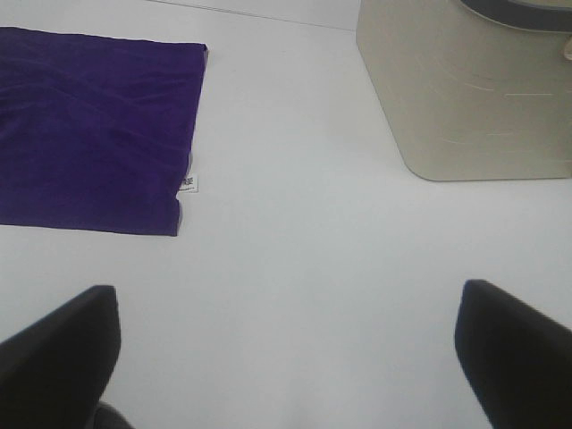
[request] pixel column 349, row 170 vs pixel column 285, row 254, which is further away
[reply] pixel column 349, row 170
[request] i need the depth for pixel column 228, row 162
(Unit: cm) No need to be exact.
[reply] 48 cm
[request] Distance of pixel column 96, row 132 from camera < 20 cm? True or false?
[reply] false
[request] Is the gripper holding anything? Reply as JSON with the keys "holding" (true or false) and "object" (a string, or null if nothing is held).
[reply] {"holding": false, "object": null}
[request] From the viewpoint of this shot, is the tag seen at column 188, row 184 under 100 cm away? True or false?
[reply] true
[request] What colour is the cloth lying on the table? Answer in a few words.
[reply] Dark purple-blue
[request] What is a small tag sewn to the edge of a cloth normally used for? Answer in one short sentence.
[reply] It normally gives details such as the brand, material or washing instructions.
